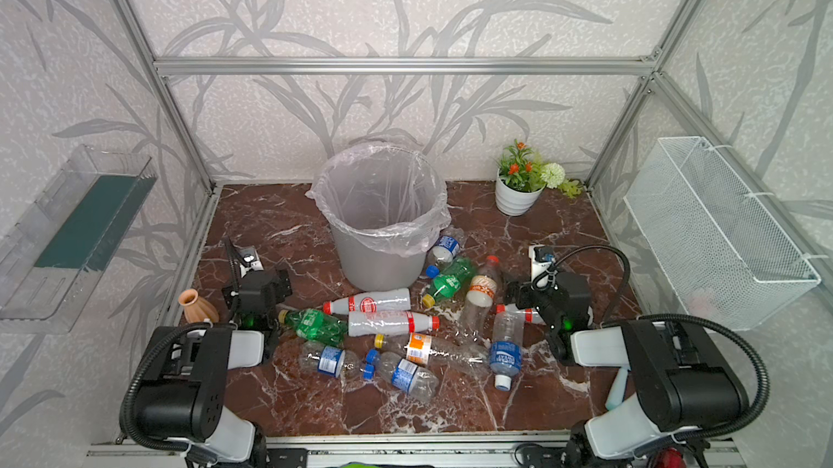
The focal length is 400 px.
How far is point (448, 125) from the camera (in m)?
1.128
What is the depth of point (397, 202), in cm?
102.0
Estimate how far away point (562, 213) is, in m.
1.158
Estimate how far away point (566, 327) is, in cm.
74.8
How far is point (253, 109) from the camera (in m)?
1.072
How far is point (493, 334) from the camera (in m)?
0.897
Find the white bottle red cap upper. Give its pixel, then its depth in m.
(399, 299), 0.917 m
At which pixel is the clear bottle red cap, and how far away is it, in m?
(482, 292), 0.933 m
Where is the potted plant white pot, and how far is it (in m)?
(510, 202), 1.094 m
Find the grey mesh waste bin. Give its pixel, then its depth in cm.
(363, 262), 91.8 cm
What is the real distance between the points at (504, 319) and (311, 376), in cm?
44.0
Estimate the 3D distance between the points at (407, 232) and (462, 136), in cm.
50.6
